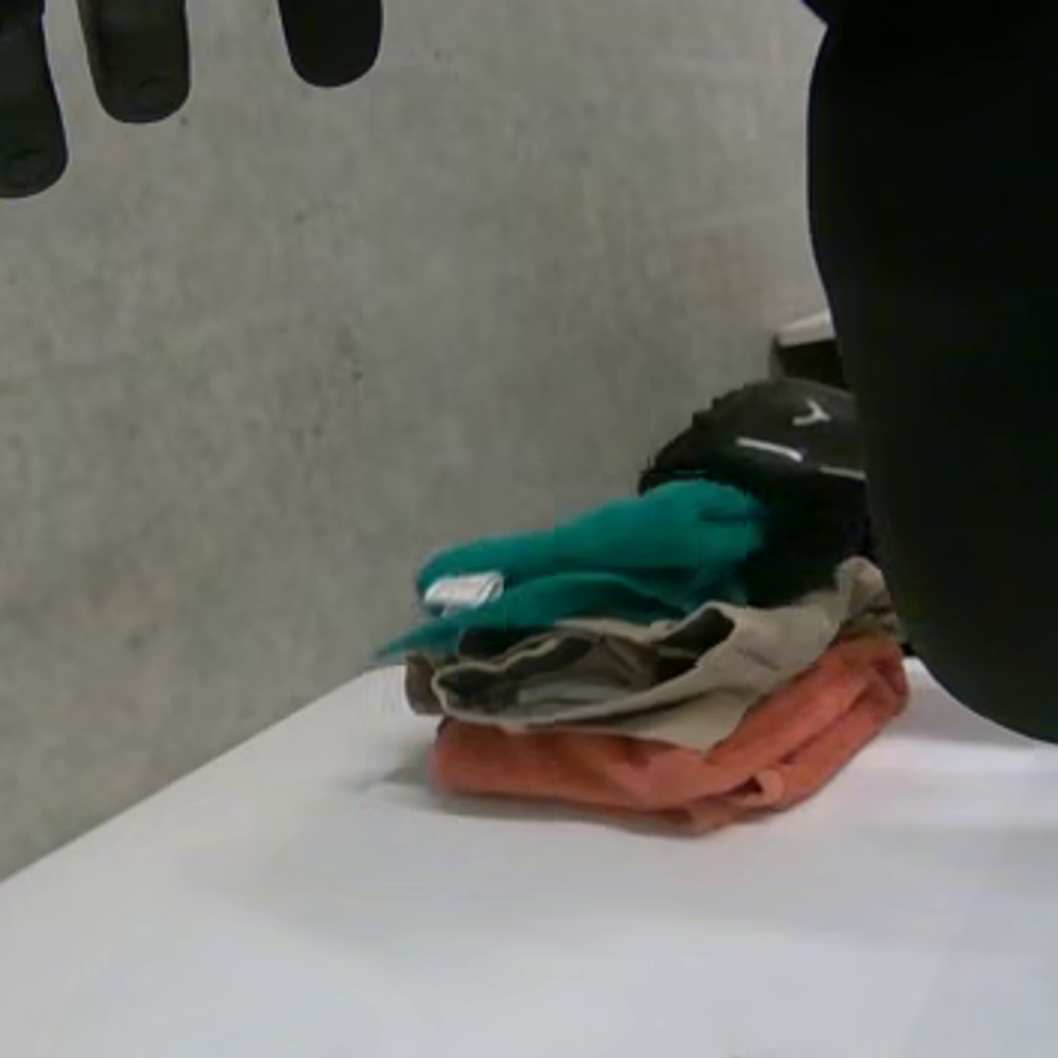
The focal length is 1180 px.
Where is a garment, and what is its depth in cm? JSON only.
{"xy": [804, 732], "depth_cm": 58.0}
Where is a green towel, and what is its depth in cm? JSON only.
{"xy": [645, 558], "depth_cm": 58.8}
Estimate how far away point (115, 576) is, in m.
0.825
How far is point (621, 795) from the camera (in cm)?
58.8
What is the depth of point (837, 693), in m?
0.601
